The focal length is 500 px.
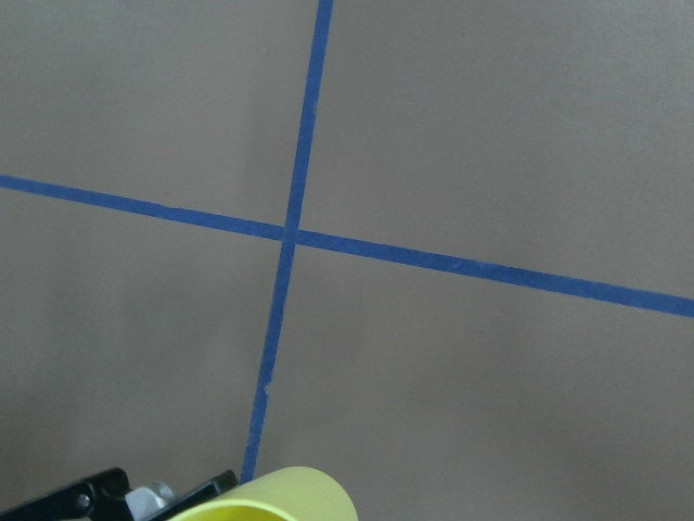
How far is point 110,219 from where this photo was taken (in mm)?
372

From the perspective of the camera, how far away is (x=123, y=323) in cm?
36.9

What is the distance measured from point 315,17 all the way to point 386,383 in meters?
0.241

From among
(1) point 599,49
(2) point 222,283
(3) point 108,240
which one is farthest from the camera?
(3) point 108,240

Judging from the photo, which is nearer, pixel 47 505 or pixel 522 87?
pixel 47 505

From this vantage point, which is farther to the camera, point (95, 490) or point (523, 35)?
point (523, 35)

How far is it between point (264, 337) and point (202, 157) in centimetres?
13.2

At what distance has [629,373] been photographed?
27.7cm

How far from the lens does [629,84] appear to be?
10.93 inches

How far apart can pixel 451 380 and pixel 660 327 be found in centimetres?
11.8

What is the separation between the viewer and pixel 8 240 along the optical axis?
399mm

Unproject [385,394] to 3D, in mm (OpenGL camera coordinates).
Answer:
(24, -86, -315)

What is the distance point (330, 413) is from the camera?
1.067 feet

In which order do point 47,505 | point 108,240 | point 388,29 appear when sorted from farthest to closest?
point 108,240 > point 388,29 > point 47,505

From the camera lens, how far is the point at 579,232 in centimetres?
28.5

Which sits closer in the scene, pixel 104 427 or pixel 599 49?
pixel 599 49

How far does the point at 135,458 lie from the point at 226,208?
196mm

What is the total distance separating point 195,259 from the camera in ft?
1.156

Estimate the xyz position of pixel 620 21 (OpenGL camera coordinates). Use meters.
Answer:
(0.153, 0.133, -0.279)

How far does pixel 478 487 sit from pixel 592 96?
23.8 cm

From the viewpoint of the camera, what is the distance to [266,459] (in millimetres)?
338

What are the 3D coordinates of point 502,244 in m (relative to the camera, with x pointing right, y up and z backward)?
(0.092, 0.008, -0.296)

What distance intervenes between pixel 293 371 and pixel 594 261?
0.197 meters
